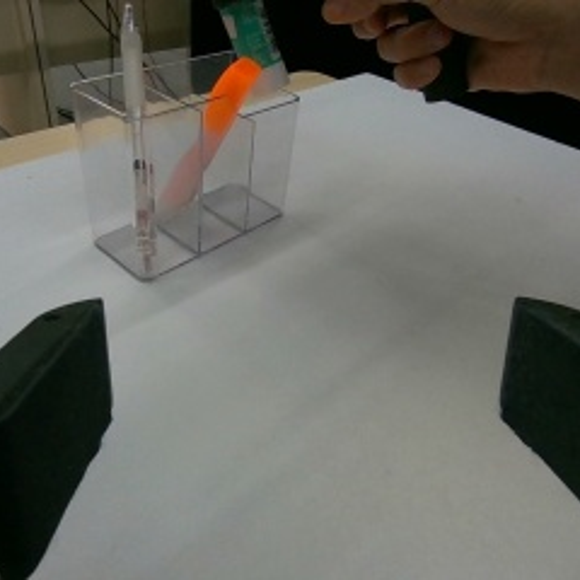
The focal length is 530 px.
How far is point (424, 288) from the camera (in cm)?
32.9
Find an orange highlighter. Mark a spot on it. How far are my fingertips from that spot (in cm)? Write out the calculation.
Where the fingertips would meet: pixel (313, 320), depth: about 11.2 cm
Orange highlighter: pixel (235, 83), depth: about 28.7 cm
Forward = object depth - fingertip depth = 28.7 - 11.2 = 17.5 cm
Right of the fingertips: about -2.6 cm
Down from the fingertips: about -12.0 cm
Straight-line distance = sqrt(forward^2 + right^2 + down^2) = sqrt(17.5^2 + (-2.6)^2 + (-12.0)^2) = 21.4 cm
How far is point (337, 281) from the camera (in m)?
0.33
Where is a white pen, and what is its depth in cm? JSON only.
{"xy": [131, 51], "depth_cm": 28.5}
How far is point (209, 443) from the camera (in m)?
0.23
